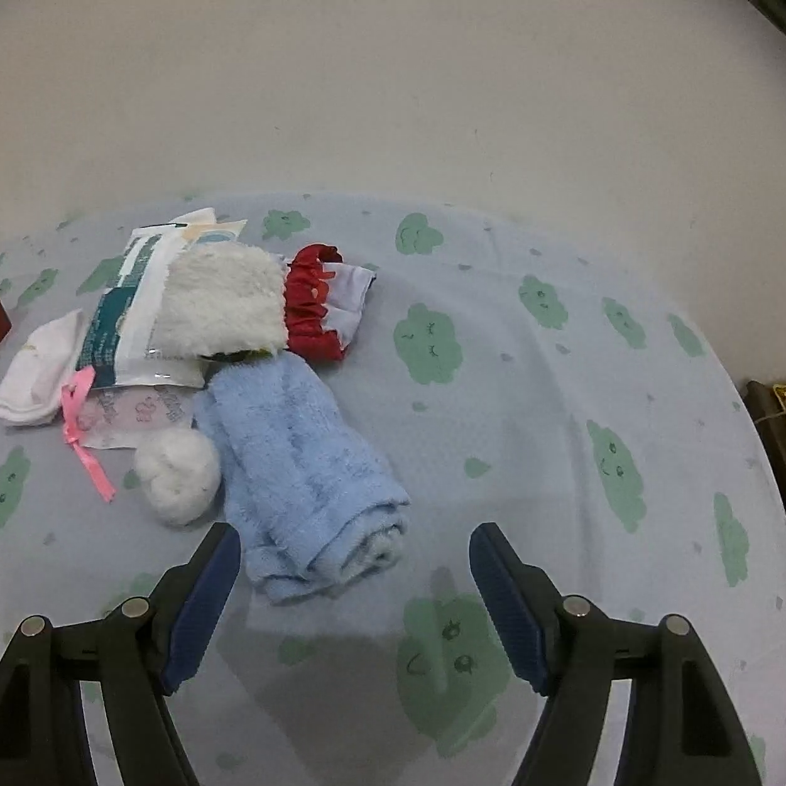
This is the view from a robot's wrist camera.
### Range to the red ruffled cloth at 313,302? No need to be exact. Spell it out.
Two hundred seventeen millimetres

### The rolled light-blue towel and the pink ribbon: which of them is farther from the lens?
The pink ribbon

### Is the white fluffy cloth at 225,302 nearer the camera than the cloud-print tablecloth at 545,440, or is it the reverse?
The white fluffy cloth

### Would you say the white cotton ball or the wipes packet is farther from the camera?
The wipes packet

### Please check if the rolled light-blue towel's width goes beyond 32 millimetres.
Yes

